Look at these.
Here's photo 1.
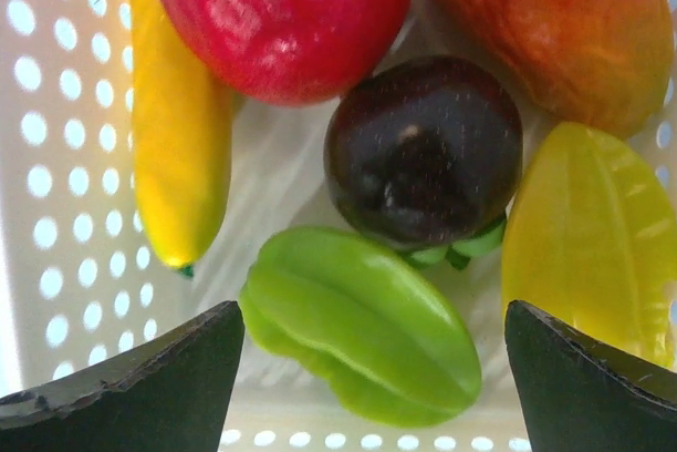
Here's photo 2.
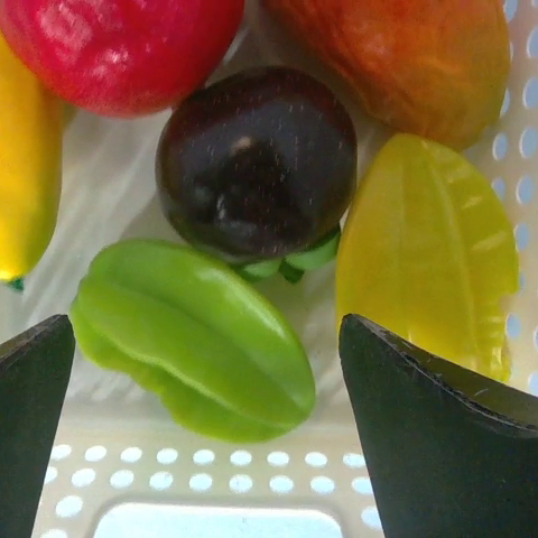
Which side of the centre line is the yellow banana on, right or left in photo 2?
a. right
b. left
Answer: b
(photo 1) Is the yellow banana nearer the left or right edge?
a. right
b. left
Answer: b
